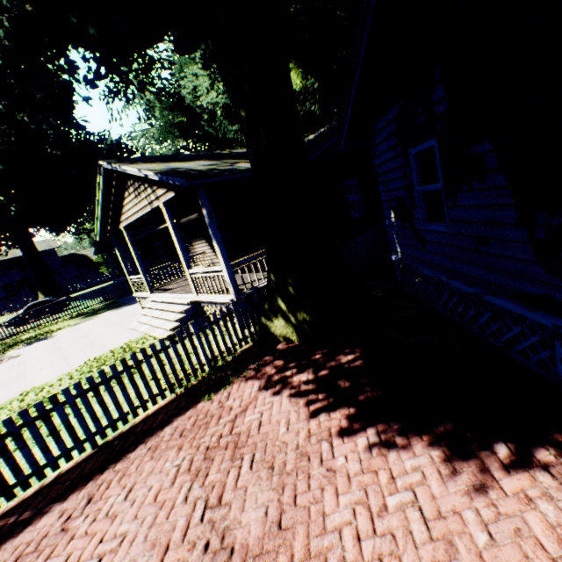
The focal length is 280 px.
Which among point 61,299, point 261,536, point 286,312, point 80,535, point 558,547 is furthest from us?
point 61,299

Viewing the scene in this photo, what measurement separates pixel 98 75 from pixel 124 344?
8.73 meters

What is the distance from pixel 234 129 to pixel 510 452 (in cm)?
4596

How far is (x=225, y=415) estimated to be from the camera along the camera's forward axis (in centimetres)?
498

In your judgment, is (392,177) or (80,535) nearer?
(80,535)

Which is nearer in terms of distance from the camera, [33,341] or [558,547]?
[558,547]

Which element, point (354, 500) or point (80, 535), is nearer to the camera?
point (354, 500)

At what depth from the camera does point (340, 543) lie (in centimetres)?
268

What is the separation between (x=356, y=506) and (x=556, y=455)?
210 centimetres

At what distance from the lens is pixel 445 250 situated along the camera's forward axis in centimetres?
529

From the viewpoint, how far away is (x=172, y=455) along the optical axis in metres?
4.41

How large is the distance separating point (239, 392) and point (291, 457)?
2.03 meters

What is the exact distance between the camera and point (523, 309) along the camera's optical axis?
3615mm

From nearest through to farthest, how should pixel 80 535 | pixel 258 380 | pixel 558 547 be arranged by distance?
pixel 558 547, pixel 80 535, pixel 258 380

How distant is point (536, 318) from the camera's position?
136 inches

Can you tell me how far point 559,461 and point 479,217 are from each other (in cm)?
303

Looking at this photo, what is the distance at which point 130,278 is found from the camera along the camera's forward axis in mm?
15578

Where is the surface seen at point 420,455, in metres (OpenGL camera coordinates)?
(1.63, -2.04, -3.28)

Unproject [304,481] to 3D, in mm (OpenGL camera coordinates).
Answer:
(279, -2409, -3373)

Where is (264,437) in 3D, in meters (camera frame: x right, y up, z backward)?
(-0.24, -2.36, -4.22)

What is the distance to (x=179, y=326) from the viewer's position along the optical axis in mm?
10117

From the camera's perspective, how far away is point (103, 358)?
9719 millimetres

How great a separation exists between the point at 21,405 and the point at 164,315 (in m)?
4.64
